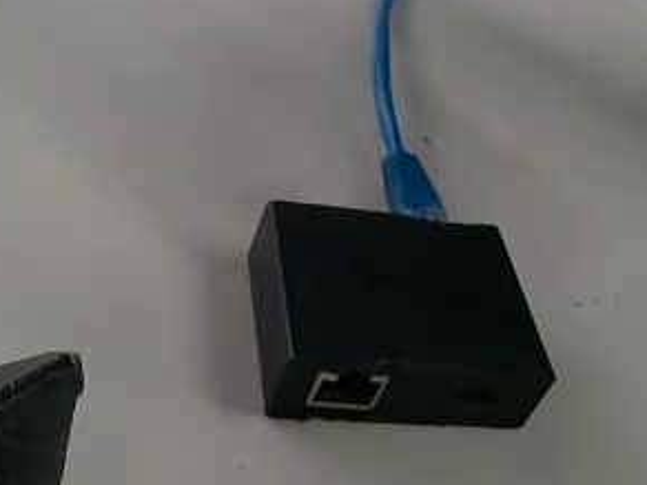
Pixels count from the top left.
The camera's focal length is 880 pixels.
(1) Give me the depth of the box at (395, 313).
(A) 3.1 inches (B) 1.4 inches (C) 6.6 inches (D) 14.3 inches
Solution: C
(2) Give me the direct distance from the box at (395, 313) to point (278, 76).
(A) 3.8 inches (B) 2.4 inches
Solution: A
(3) For point (388, 399) and point (481, 114), which is farther from the camera?
(A) point (388, 399) (B) point (481, 114)
Solution: B
(4) How far do you reckon point (388, 399) is from point (552, 393)?
(A) 1.7 inches (B) 4.4 inches (C) 7.0 inches (D) 2.7 inches
Solution: A
